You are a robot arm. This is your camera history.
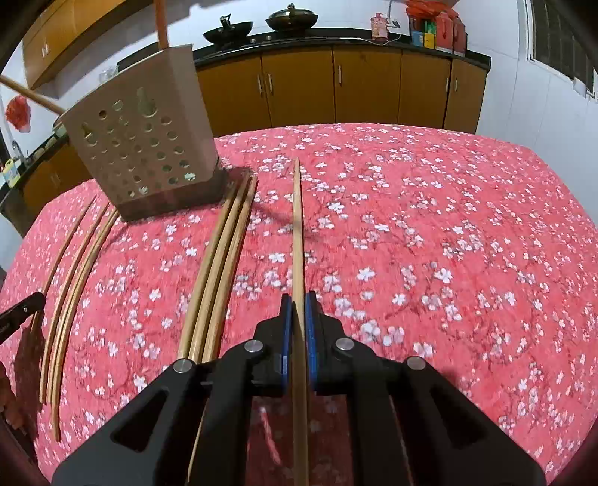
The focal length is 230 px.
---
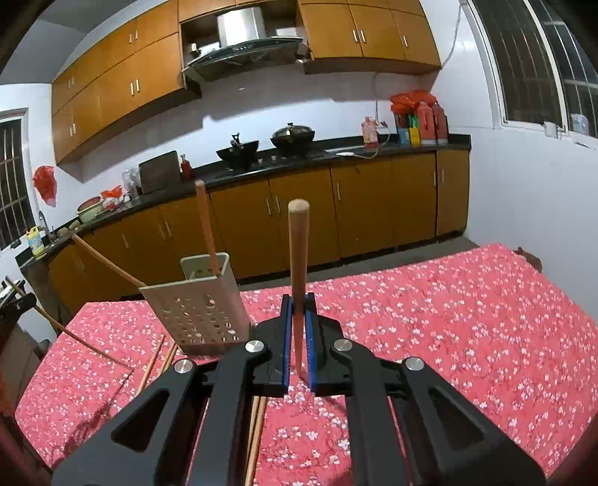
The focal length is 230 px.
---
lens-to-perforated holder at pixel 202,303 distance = 27 cm
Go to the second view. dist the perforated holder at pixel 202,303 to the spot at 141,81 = 186 cm
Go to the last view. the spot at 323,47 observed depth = 118 cm
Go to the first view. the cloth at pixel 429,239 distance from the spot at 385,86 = 135 cm
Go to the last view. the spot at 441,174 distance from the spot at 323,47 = 124 cm
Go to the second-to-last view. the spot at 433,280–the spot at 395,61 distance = 141 cm
